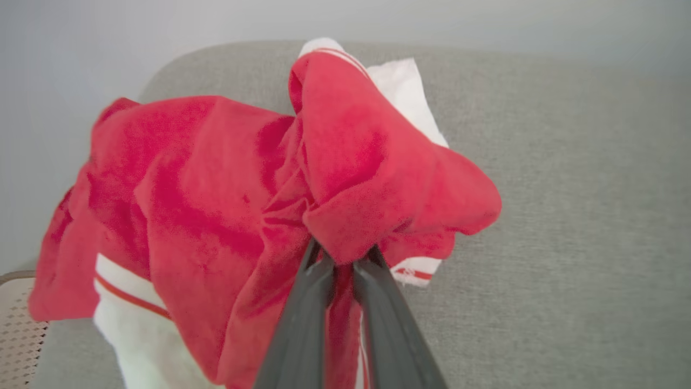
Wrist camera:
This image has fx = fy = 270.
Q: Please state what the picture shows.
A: The picture shows a dark gripper grasping a crumpled red and white cloth item above a grey surface, with a pale background behind it.
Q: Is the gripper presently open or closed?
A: The gripper is closed, with its fingers pinching some material.
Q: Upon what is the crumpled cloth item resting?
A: On a grey fabric-like surface
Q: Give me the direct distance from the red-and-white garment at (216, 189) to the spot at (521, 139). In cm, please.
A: About 21.4 centimetres apart.
